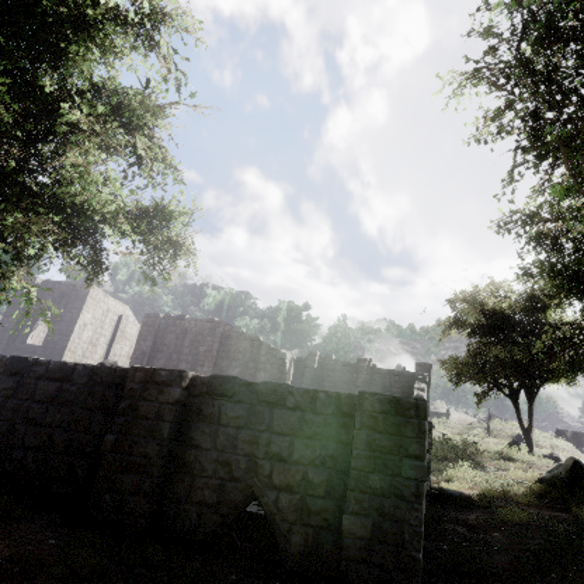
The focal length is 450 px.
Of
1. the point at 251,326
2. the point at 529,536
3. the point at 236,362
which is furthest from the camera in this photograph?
the point at 251,326

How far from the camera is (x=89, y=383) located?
11.0 m

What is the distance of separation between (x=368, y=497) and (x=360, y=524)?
42cm

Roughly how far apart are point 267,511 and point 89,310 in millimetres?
30902

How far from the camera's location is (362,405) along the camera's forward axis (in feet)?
28.6

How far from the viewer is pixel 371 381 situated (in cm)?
3813

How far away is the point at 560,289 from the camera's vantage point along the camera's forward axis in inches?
258

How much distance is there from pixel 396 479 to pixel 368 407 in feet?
4.12

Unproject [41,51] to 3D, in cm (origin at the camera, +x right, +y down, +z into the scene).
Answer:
(-390, -380, 705)

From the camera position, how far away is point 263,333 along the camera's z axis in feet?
205

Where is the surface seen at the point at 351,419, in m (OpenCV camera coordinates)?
(1.21, 2.41, 9.04)

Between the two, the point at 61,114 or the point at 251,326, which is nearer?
the point at 61,114

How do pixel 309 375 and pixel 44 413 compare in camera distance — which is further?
pixel 309 375

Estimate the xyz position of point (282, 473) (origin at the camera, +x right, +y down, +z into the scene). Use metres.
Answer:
(-0.11, 3.38, 9.11)

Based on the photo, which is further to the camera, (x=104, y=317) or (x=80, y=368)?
(x=104, y=317)

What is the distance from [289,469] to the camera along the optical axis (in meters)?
9.09

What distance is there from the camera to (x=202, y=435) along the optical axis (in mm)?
9809

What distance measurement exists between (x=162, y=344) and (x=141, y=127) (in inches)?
1041

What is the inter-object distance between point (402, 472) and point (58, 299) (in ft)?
112

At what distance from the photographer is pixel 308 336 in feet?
248

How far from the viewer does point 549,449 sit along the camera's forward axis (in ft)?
90.2

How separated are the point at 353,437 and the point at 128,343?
1463 inches

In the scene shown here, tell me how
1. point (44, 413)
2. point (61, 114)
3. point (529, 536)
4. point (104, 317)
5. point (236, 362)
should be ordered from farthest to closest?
point (104, 317), point (236, 362), point (44, 413), point (529, 536), point (61, 114)
